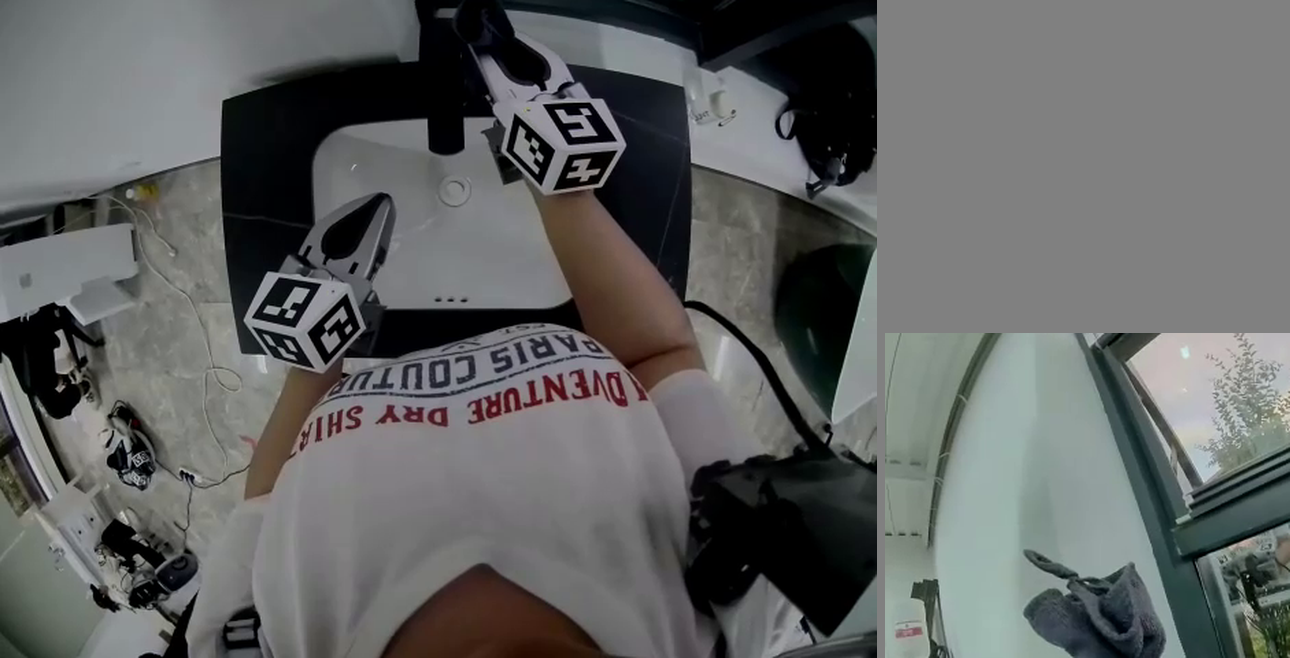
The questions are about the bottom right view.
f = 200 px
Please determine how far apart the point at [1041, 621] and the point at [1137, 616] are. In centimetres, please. 4.7 cm.
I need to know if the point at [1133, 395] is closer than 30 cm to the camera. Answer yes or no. No.
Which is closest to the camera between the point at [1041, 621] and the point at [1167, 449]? The point at [1041, 621].
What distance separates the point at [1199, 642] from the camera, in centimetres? 30.5 cm.
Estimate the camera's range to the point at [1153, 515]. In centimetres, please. 43.3 cm.
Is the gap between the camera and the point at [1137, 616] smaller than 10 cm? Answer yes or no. Yes.
